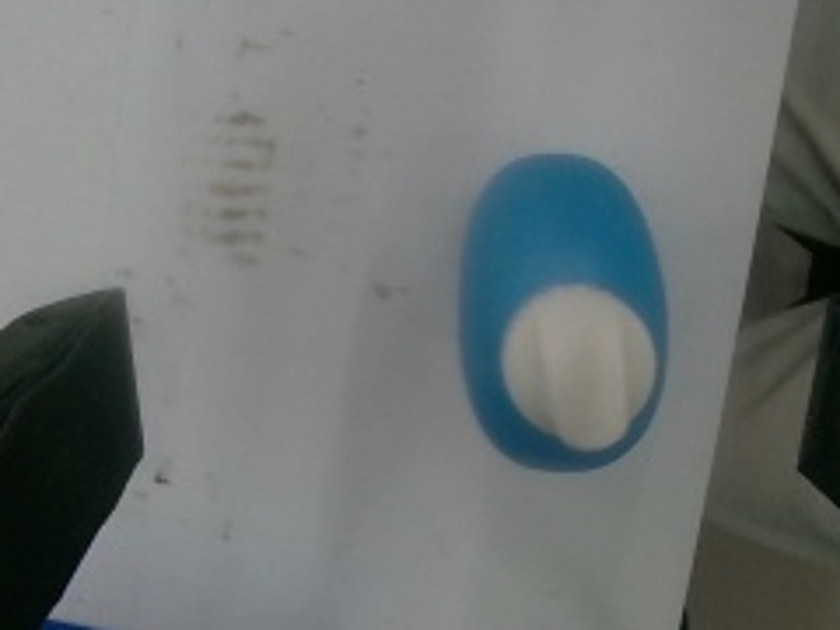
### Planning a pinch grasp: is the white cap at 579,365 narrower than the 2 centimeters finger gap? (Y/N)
N

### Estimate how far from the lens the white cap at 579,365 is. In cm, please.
16 centimeters

